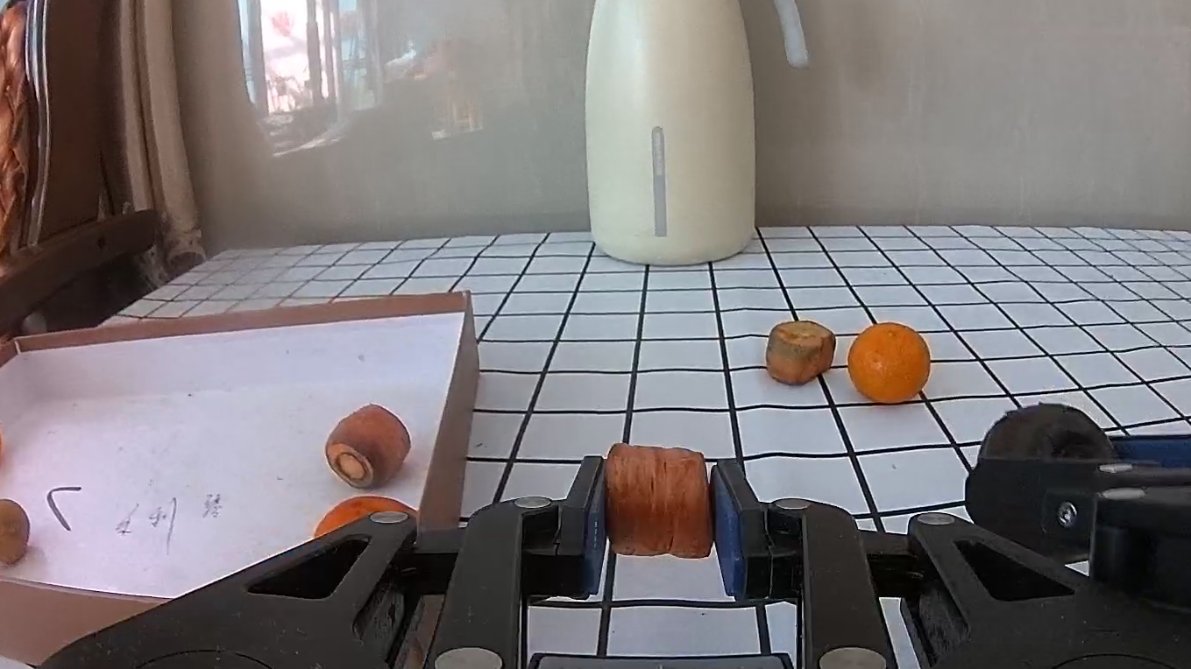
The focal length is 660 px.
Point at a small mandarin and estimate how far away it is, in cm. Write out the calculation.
Position in the image: (888, 359)
Edges: (889, 323), (889, 403)
Span in the image = 403 - 323 = 80 px
Real span: about 3.7 cm
Depth = focal length * real span / span in the image = 660 * 3.7 / 80 = 30.5 cm
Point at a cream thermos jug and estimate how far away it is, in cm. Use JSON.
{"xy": [669, 90], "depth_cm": 44.6}
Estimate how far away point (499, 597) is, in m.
0.073
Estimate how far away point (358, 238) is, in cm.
63.8
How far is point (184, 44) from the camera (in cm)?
55.7
